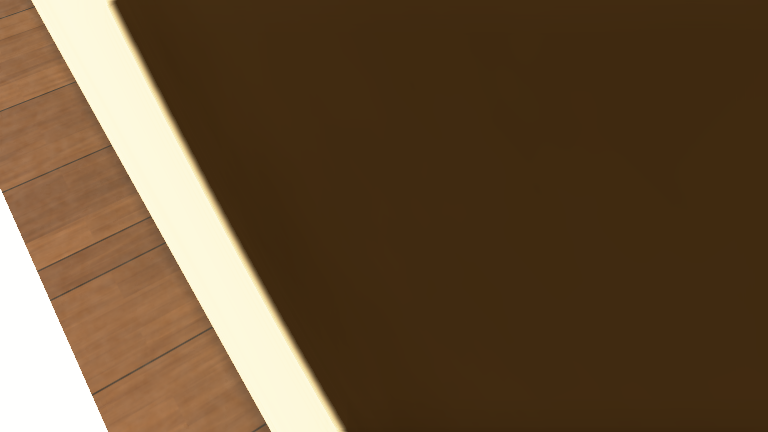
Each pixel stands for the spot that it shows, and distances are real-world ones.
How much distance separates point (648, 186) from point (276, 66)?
25.9cm

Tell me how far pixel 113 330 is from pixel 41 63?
3.986ft

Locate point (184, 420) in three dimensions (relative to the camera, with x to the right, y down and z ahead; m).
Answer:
(-0.600, 0.615, 1.814)

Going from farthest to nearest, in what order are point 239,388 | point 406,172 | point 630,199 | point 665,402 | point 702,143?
1. point 239,388
2. point 406,172
3. point 665,402
4. point 630,199
5. point 702,143

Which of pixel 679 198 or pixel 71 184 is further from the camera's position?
pixel 71 184

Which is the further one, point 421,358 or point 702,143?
point 421,358

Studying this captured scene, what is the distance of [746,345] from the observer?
14.2 cm

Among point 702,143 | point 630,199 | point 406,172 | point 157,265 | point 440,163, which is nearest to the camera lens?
point 702,143

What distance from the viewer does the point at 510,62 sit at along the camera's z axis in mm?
167

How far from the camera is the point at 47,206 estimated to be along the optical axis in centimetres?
212.5

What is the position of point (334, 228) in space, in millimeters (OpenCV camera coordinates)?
(-34, 9, 419)

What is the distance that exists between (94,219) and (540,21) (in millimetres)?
2229

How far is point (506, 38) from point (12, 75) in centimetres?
273.6

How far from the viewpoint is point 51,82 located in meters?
2.39

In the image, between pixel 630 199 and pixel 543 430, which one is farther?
pixel 543 430

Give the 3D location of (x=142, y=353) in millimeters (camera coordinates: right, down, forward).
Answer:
(-761, 433, 1901)

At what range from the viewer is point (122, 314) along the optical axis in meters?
1.96

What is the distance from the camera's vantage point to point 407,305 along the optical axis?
358mm

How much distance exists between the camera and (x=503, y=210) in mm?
208

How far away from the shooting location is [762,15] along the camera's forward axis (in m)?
0.10

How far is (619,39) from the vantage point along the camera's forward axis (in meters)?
0.13

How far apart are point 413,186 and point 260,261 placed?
64.6cm

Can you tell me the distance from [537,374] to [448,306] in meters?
0.06
